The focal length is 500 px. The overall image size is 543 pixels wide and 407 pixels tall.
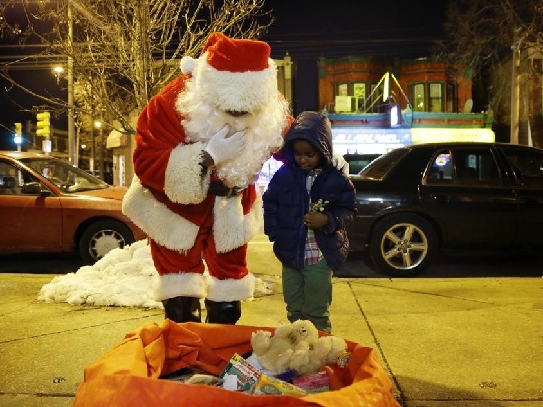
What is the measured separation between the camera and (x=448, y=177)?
19.5 feet

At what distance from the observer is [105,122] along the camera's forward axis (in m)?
5.90

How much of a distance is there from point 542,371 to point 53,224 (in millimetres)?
5663

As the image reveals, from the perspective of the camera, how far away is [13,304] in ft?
15.1

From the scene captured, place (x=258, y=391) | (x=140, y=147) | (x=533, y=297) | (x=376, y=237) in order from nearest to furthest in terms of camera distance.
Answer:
1. (x=258, y=391)
2. (x=140, y=147)
3. (x=533, y=297)
4. (x=376, y=237)

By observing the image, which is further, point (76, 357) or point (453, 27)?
point (453, 27)

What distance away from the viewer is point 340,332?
12.2ft

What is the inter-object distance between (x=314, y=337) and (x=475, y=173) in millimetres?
4391

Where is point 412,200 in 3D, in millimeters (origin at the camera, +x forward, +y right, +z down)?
(5741, 1627, -30)

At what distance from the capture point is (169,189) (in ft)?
8.59

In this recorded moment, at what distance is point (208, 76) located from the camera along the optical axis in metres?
2.67

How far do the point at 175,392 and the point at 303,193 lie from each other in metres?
1.50

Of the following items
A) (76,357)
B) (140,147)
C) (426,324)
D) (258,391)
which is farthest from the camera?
(426,324)

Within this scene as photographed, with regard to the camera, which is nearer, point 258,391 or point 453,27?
point 258,391

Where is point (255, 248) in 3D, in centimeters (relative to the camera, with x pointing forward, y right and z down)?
(759, -25, 68)

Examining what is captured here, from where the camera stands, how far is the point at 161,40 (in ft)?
18.3

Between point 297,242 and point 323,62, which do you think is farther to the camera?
point 323,62

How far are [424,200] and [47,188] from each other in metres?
4.76

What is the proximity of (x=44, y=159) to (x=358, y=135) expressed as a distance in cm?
1827

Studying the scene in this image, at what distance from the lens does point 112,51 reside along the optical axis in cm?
554

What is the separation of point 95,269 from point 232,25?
10.3 ft

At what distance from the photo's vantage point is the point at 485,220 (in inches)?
225

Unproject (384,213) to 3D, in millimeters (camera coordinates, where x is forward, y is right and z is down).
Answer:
(5728, 1302, 119)
